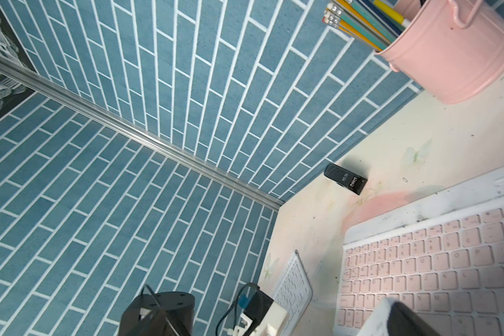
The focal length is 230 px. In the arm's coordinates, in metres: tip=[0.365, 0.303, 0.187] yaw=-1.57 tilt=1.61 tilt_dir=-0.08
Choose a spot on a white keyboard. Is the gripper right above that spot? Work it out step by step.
White keyboard: at (490, 266)
Where the gripper would land: below the picture
Gap right in the picture: about 0.044 m
Gap up in the picture: about 0.079 m
Picture right, in the arm's axes = (cos(yaw), sin(yaw)) = (cos(-1.57), sin(-1.57)) = (0.001, -1.000)
Picture up, in the arm's axes = (-sin(yaw), cos(yaw)) = (1.000, 0.001)
Move = gap right * picture right + gap up * picture up = 0.044 * (0.001, -1.000) + 0.079 * (1.000, 0.001) = (0.079, -0.044) m
Target = tip + move = (0.365, 0.303) + (0.079, -0.044) = (0.444, 0.259) m
Length of the move = sqrt(0.079^2 + (-0.044)^2) = 0.090 m
Lined up (within 0.02 m)? 0.090 >= 0.02, so no
